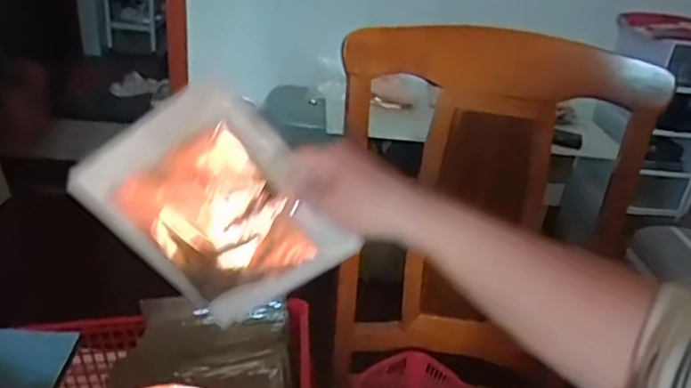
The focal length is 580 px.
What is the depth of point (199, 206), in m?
0.489
